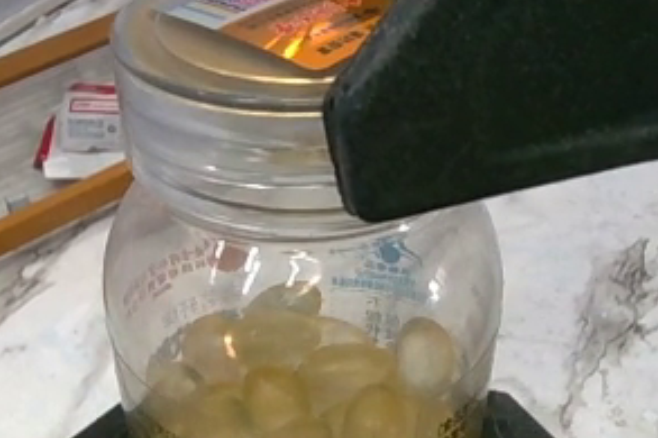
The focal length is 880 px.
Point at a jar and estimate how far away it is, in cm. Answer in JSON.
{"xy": [306, 347], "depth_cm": 9.5}
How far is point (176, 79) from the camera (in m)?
0.080
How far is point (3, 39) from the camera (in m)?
0.685
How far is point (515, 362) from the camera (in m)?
0.421
